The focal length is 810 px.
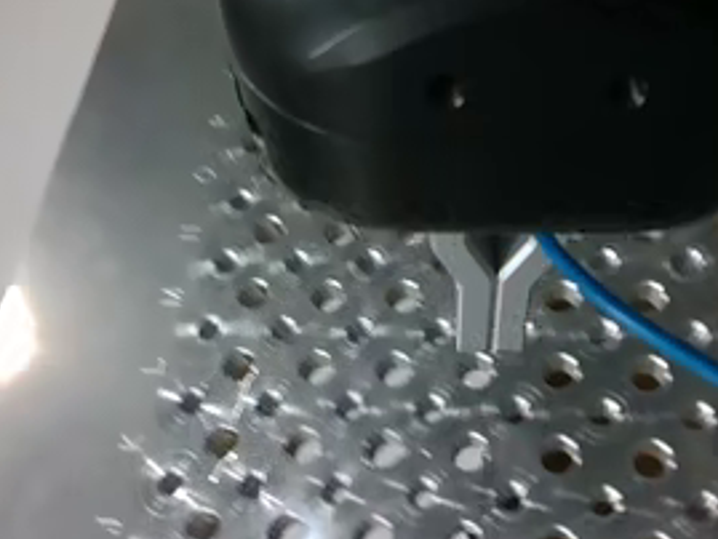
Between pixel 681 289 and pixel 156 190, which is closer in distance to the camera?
pixel 681 289

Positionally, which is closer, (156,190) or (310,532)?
(310,532)

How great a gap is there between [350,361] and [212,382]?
35 mm

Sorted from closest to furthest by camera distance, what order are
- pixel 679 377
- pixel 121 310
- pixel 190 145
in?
pixel 679 377 < pixel 121 310 < pixel 190 145

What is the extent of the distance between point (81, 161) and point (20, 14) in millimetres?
84

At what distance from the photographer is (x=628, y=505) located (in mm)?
169

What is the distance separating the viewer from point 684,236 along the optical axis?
19.6 centimetres

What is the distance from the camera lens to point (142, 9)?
0.926 feet

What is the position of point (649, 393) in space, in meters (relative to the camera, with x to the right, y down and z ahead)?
(0.066, 0.028, 0.179)

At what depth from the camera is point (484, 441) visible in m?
0.183

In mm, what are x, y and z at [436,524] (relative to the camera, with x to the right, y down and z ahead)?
(17, 56, 177)

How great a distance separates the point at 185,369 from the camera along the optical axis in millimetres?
210

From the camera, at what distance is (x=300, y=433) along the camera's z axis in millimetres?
194

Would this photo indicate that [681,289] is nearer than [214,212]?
Yes

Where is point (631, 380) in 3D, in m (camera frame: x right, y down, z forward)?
(0.063, 0.026, 0.182)

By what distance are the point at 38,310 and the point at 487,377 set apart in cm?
12.3

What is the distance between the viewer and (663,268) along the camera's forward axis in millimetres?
194

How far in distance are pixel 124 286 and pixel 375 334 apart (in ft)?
0.238

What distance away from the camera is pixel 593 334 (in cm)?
18.9

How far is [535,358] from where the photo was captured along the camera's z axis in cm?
19.0

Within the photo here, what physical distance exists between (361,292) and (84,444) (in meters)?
0.077

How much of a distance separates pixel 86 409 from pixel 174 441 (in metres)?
0.026

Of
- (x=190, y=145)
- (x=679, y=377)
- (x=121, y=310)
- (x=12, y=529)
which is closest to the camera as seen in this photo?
(x=679, y=377)
